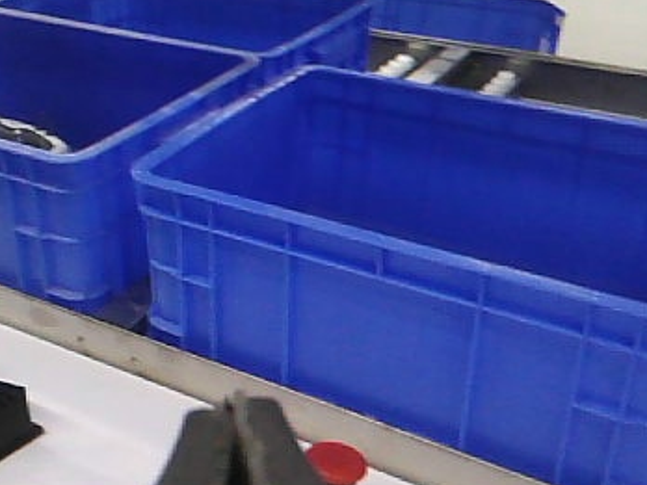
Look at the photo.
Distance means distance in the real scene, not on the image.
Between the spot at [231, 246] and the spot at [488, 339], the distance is 193 mm.
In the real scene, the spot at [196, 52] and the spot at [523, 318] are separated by 552 mm, point to point.
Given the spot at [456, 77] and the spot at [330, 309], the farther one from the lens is the spot at [456, 77].
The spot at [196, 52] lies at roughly 1000 mm from the camera.
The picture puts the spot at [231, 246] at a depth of 672 mm.
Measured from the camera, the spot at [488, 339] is 609 mm away.
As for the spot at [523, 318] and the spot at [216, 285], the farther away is the spot at [216, 285].
